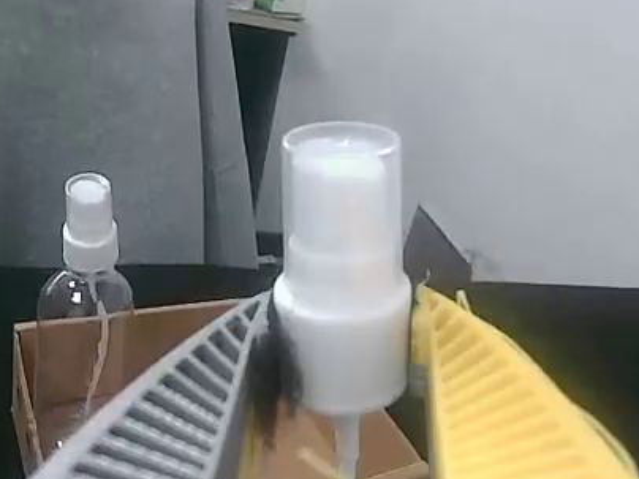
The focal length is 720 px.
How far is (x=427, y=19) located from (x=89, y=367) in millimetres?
1267

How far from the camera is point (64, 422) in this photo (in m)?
0.398

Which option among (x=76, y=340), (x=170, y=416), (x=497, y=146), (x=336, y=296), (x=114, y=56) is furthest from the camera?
(x=497, y=146)

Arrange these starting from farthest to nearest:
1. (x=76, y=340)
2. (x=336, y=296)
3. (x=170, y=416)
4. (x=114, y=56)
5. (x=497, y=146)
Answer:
(x=497, y=146), (x=114, y=56), (x=76, y=340), (x=336, y=296), (x=170, y=416)

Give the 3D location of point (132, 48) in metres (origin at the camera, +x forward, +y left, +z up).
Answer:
(0.697, 0.180, 0.185)

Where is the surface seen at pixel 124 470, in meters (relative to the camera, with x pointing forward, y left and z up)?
(0.090, 0.023, -0.027)

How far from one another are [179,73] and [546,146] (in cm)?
70.3

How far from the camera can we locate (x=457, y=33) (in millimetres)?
1398

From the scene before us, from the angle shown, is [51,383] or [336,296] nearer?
[336,296]

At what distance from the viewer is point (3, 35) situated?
644mm

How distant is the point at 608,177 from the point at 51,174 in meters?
0.783

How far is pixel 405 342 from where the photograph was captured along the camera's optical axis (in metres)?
0.127

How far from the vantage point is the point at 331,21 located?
184.9 cm

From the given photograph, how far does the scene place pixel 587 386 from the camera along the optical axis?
0.537 metres

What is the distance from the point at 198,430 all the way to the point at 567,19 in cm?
117.7

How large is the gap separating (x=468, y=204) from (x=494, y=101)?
0.214 meters

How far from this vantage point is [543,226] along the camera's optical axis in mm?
1212

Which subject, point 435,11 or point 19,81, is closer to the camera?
point 19,81

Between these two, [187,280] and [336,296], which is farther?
[187,280]

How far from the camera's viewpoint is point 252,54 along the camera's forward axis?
2120 millimetres

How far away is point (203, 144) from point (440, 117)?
0.802 metres

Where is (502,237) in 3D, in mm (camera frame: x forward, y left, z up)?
(1317, -339, 2)

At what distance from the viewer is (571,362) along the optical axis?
1.840 ft
